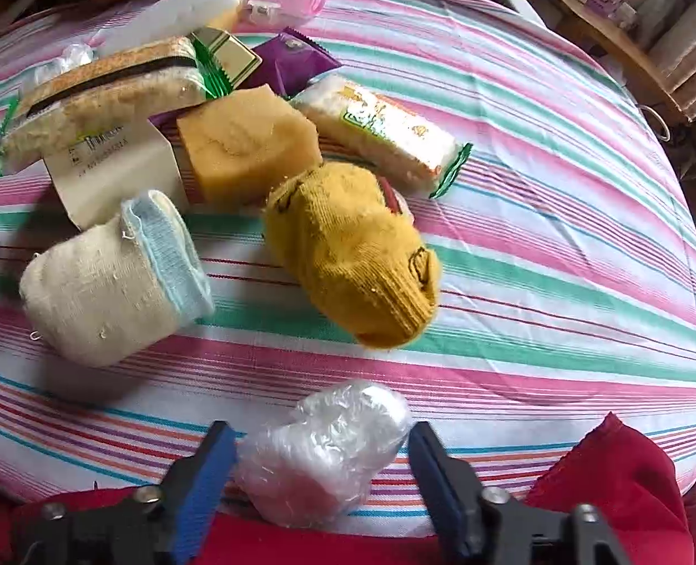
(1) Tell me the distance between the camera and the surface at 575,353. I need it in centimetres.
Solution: ~17.5 centimetres.
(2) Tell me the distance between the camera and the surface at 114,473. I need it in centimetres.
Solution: ~11.0 centimetres.
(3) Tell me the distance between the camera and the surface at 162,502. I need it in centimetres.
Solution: ~6.1 centimetres.
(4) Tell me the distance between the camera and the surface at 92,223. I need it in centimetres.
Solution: ~10.9 centimetres.
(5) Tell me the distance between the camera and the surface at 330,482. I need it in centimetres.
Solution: ~9.6 centimetres.
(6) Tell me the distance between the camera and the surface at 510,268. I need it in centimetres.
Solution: ~18.3 centimetres.
